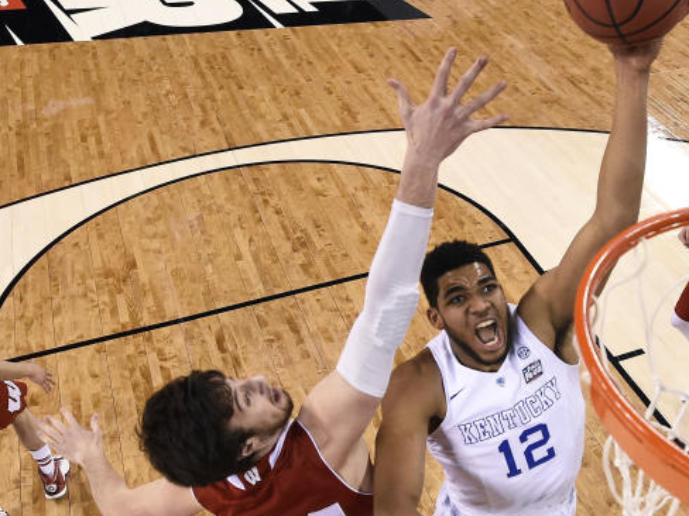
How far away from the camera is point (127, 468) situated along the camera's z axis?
3934 mm

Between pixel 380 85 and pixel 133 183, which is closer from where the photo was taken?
pixel 133 183

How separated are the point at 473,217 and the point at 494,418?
336cm

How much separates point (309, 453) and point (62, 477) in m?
2.21

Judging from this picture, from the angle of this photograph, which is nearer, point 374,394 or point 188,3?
point 374,394

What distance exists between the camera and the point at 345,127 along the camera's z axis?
669cm

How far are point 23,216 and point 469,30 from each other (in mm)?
4520

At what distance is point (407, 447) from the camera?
2031 mm

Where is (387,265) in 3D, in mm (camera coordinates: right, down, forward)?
(92, 17, 1733)

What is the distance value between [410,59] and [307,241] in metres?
2.99

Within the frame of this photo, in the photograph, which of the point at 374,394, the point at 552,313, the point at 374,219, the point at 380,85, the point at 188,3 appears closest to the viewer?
the point at 374,394

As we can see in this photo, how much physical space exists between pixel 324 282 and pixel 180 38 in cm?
412

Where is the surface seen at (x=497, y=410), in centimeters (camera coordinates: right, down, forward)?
(41, 41, 221)

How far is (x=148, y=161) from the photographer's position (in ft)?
20.8

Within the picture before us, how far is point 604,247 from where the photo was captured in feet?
7.09

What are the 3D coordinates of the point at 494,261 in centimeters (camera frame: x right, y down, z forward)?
(91, 2, 500)

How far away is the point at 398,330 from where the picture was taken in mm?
1782

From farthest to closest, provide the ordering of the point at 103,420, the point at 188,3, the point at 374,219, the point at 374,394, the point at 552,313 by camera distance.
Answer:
the point at 188,3, the point at 374,219, the point at 103,420, the point at 552,313, the point at 374,394

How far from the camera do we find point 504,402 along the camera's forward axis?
221 centimetres

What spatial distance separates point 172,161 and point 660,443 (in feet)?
16.9

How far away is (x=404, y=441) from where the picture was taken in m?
2.04

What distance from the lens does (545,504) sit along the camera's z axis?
2.39 m

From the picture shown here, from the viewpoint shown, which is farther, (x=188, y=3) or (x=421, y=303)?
(x=188, y=3)
